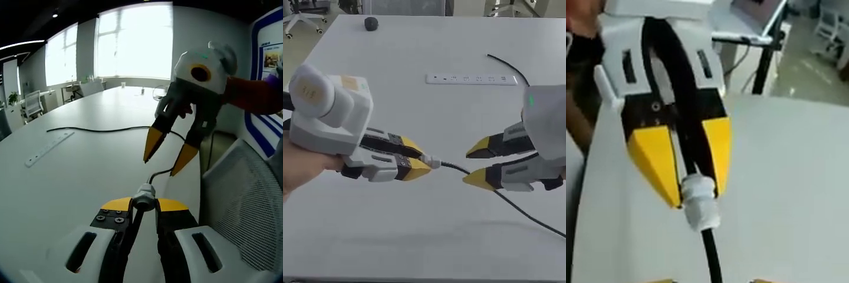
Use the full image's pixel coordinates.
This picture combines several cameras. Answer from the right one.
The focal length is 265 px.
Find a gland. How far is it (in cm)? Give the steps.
Position in the image: (700, 198)
Opposite edges: (693, 174), (704, 229)
Size in pixels = √((704 − 693)² + (229 − 174)²) = 56 px
Actual size ≈ 3.0 cm
Distance = focal length × actual size ÷ size in pixels = 265 × 3.0 ÷ 56 = 14.2 cm
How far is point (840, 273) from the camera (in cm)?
29.2
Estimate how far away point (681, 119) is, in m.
0.163
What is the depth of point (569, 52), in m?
1.230
